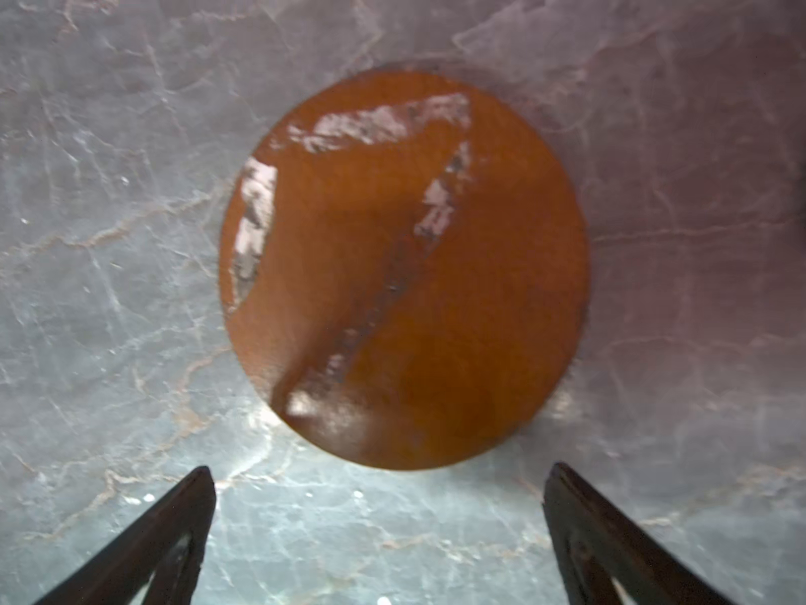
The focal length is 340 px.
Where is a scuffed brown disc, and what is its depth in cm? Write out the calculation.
Location: (403, 309)
Endpoints: (220, 270), (587, 270)
Size in the image = 587 - 220 = 367 px
Real size ≈ 10.7 cm
Distance from the camera = focal length × real size / size in the image = 340 × 10.7 / 367 = 9.9 cm
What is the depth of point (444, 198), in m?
0.094
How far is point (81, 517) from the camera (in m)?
0.145
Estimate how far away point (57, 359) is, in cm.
13.5
